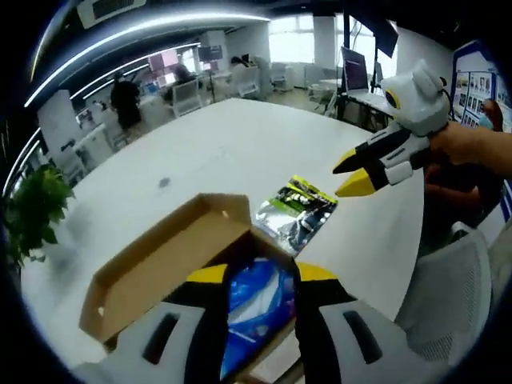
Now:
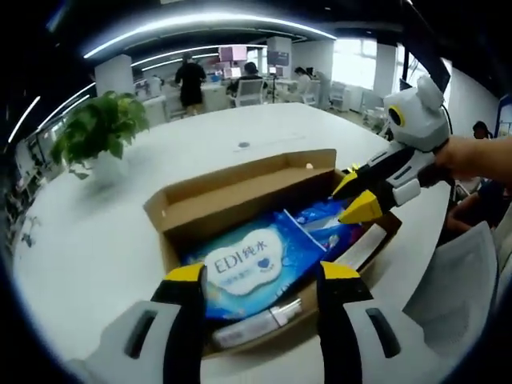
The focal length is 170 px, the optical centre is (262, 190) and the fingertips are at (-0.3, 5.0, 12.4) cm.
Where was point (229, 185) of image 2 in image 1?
[148, 255]
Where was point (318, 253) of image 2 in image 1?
[246, 346]
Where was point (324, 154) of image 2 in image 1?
[237, 202]
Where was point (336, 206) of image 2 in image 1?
[265, 272]
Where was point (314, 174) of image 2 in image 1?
[227, 241]
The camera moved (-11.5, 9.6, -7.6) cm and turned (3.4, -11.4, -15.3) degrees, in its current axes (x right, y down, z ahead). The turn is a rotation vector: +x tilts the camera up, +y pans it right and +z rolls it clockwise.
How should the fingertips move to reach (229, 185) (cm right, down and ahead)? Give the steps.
Match in image 1: (148, 255)
Lens distortion: too large to triangulate
Depth by eye ≈ 36.2 cm
Right of the camera ≈ -7.2 cm
Down from the camera ≈ -1.2 cm
From the fingertips = (right, down, depth) − fingertips = (-7.2, -1.2, 36.2) − (-0.3, 5.0, 12.4) = (-6.9, -6.2, 23.8) cm
Between the fingers? no
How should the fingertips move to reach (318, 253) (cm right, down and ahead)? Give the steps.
Match in image 1: (246, 346)
Lens distortion: too large to triangulate
Depth by eye ≈ 20.6 cm
Right of the camera ≈ 7.5 cm
Down from the camera ≈ 8.3 cm
From the fingertips = (right, down, depth) − fingertips = (7.5, 8.3, 20.6) − (-0.3, 5.0, 12.4) = (7.8, 3.3, 8.2) cm
Between the fingers? no
